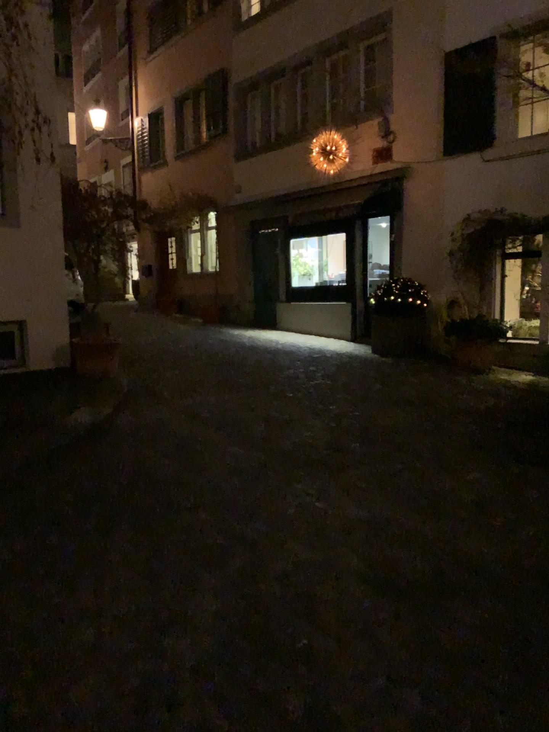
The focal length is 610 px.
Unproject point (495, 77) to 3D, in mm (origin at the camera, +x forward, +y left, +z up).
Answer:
(4324, -1573, 1996)

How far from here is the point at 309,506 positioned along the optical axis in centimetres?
348

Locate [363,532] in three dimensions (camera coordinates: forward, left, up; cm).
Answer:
(314, -46, -90)

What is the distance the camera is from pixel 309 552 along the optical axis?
2.91 metres

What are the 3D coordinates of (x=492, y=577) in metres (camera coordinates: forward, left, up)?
(2.69, -0.97, -0.97)

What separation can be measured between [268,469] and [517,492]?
1575mm

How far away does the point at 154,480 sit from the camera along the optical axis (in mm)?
3895

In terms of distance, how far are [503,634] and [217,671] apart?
107 cm

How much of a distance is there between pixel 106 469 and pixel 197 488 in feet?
2.44

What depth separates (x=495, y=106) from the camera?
4.52 meters

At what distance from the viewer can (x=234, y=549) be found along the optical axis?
294 centimetres

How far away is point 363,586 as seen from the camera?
102 inches

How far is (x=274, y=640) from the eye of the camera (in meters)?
2.21

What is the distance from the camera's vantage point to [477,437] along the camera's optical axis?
4801mm

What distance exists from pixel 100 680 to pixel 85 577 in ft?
2.39

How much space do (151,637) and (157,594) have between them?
31 centimetres

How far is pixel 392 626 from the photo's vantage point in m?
2.30
